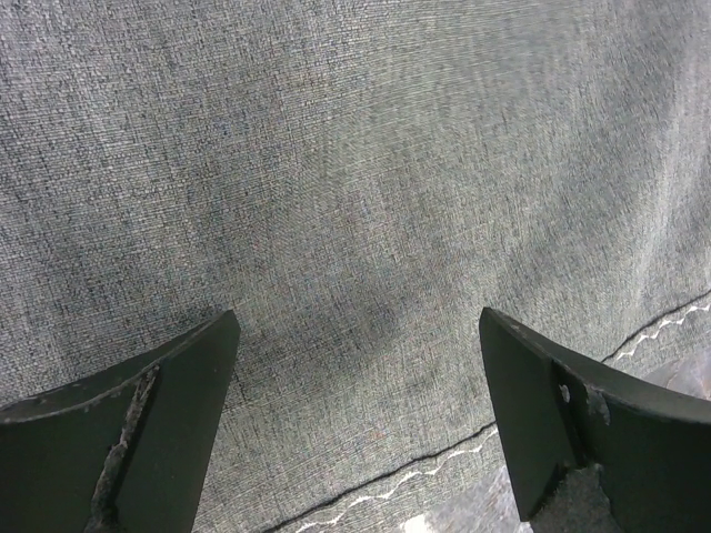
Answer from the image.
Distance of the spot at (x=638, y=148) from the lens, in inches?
approximately 9.2 in
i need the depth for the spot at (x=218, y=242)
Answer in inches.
approximately 5.9 in
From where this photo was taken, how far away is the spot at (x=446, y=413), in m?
approximately 0.191 m
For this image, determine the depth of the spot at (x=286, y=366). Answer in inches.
approximately 6.4 in
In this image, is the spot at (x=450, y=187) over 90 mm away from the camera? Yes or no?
yes
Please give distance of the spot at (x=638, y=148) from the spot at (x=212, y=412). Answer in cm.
approximately 24.6 cm
